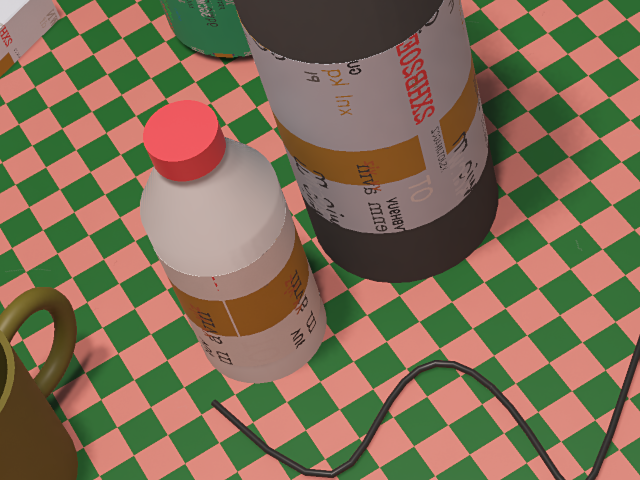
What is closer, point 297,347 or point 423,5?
point 423,5

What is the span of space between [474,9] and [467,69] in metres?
0.16

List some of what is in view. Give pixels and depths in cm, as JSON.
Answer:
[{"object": "mug", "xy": [25, 402], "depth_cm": 73.2}]

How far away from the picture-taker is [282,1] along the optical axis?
663 mm

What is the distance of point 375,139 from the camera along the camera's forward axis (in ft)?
2.38

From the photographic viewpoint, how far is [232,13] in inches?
34.42

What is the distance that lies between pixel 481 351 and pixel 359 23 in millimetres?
181

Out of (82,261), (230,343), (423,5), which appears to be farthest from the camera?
(82,261)

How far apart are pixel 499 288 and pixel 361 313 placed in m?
0.06

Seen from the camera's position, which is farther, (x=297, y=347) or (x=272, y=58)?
(x=297, y=347)

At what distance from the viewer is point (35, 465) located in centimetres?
74.9

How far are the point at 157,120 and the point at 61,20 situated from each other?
268 mm

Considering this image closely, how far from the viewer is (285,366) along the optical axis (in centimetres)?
79.0

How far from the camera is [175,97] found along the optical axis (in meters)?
0.90

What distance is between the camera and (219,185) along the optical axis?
0.70 metres

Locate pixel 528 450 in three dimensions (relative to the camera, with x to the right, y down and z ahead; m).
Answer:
(0.087, 0.088, 0.751)

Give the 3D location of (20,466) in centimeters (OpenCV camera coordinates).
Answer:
(-12.3, 9.3, 74.0)

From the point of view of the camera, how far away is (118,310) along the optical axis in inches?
32.84
